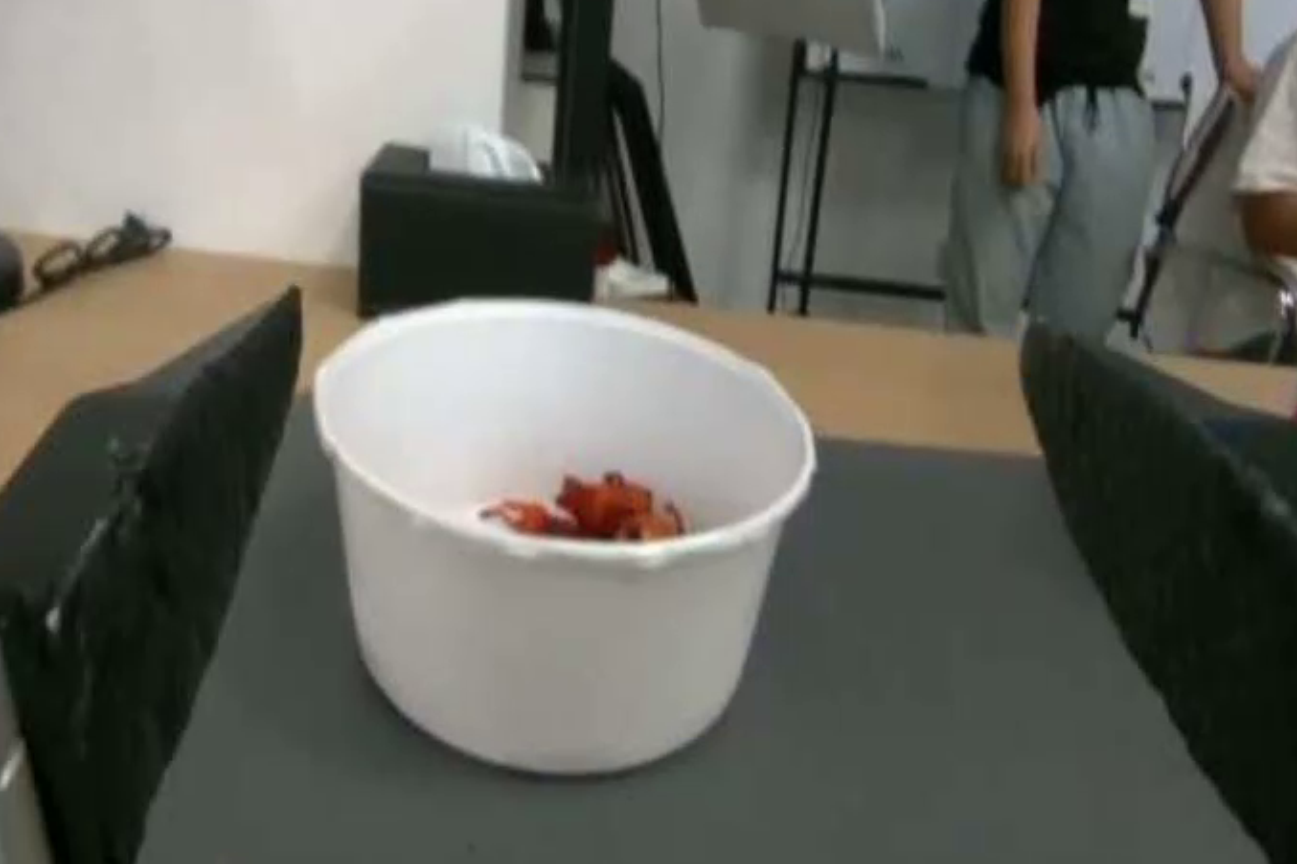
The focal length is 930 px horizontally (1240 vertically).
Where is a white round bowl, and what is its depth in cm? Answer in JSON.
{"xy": [545, 656], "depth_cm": 35.1}
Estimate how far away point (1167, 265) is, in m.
2.235
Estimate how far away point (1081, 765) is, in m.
0.415
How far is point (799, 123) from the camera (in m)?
2.960
